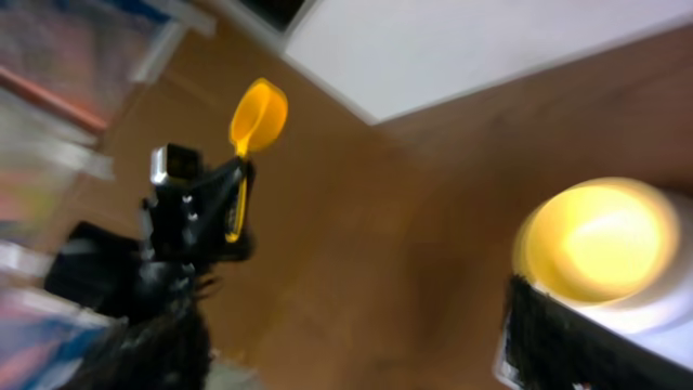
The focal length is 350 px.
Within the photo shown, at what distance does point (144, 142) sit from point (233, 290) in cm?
44.6

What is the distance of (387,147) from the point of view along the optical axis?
94.6 centimetres

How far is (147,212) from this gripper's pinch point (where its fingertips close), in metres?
0.278

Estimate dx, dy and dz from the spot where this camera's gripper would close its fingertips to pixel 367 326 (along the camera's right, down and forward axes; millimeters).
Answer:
(44, 208, 543)

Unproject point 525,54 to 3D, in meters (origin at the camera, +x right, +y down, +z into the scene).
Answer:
(0.313, -0.237, 0.599)

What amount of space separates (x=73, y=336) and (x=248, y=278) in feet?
1.361

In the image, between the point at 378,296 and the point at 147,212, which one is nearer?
the point at 147,212

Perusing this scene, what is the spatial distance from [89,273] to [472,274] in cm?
45.6

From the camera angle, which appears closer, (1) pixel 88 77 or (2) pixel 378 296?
(2) pixel 378 296

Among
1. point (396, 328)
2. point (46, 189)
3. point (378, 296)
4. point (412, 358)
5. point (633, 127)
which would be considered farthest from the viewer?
point (46, 189)

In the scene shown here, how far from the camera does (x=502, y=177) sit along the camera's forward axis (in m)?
0.543

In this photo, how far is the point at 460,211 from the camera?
23.04 inches

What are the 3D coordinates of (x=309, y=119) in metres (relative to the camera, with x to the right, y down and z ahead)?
(-0.100, -0.214, 1.029)

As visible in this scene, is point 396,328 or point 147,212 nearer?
point 147,212

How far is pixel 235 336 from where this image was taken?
0.959 metres

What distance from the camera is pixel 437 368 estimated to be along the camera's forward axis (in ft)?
1.544

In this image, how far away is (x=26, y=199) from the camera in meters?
0.779

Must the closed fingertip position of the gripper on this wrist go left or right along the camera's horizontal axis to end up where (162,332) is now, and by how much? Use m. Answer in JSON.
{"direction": "left", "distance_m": 0.045}

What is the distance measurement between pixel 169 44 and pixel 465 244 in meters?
0.841

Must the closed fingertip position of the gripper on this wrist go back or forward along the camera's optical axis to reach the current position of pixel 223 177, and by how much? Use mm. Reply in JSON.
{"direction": "forward", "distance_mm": 214}

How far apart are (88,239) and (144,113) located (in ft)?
2.096

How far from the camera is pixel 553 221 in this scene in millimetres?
359

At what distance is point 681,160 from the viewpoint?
352mm

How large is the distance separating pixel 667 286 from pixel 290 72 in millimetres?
934

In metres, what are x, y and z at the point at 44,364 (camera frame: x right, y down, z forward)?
(-0.686, 0.394, 0.802)

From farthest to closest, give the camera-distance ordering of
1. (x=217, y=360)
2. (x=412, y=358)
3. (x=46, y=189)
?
(x=217, y=360) → (x=46, y=189) → (x=412, y=358)

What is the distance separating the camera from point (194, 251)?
305mm
